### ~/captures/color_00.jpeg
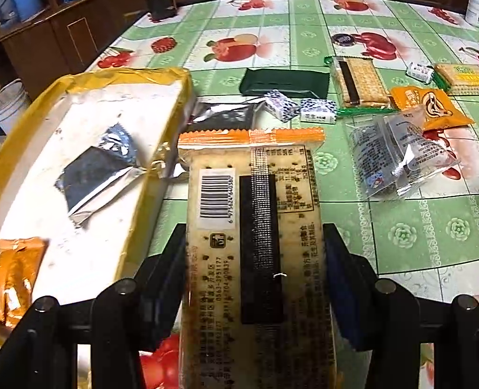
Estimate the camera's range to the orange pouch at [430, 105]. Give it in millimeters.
236 millimetres
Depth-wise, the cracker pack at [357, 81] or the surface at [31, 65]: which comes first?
the cracker pack at [357, 81]
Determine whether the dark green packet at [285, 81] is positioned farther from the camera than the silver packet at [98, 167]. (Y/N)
Y
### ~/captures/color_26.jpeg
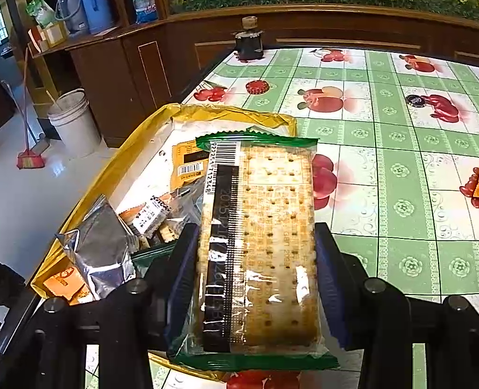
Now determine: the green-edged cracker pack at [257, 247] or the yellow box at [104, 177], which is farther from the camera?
the yellow box
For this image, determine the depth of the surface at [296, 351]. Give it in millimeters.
90 millimetres
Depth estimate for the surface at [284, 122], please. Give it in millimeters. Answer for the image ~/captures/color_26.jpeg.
347 millimetres
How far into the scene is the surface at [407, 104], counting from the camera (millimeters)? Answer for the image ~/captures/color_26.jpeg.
397 millimetres
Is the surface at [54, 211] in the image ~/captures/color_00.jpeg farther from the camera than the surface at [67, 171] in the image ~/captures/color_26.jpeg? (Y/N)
N
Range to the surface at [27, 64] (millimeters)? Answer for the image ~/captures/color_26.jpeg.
1537 millimetres
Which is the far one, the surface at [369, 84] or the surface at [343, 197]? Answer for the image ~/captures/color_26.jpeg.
the surface at [369, 84]
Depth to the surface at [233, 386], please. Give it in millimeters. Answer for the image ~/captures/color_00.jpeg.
87 millimetres
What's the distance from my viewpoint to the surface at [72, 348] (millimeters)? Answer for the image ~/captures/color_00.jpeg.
67 millimetres
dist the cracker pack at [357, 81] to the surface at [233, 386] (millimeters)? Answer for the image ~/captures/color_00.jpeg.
279 millimetres
